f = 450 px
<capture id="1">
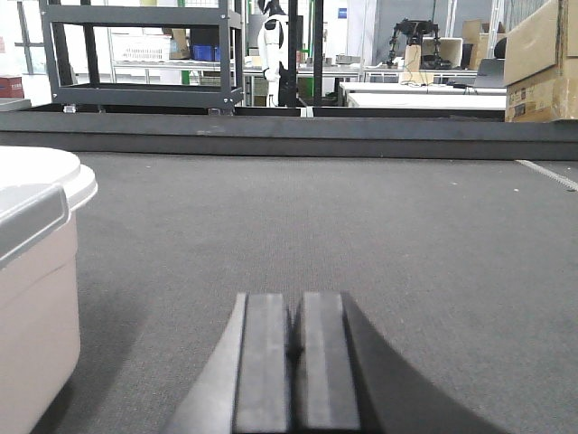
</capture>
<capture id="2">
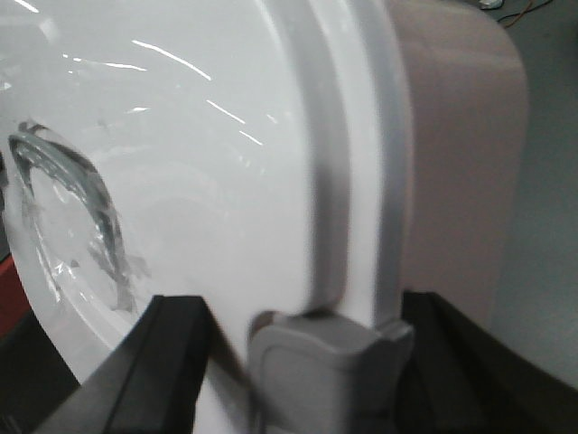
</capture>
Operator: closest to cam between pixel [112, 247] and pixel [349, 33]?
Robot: pixel [349, 33]
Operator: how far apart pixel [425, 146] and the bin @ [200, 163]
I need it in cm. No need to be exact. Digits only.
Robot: 5
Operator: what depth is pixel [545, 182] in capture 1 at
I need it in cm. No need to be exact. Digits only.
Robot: 78
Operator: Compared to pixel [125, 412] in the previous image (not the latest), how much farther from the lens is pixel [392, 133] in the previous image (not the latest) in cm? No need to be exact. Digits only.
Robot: 64
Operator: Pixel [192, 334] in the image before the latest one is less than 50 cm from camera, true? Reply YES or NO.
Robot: YES
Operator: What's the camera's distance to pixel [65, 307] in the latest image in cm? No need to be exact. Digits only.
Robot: 25
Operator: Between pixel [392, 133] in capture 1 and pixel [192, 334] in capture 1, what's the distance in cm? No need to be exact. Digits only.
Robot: 68
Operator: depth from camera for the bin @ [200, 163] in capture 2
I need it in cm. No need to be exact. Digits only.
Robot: 10
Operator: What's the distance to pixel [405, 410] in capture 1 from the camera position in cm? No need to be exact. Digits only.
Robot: 7
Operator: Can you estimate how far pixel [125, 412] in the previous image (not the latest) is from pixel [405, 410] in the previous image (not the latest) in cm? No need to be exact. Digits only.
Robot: 28
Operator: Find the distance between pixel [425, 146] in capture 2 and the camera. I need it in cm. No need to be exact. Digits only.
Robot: 10
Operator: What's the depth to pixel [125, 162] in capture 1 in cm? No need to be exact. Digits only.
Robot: 93
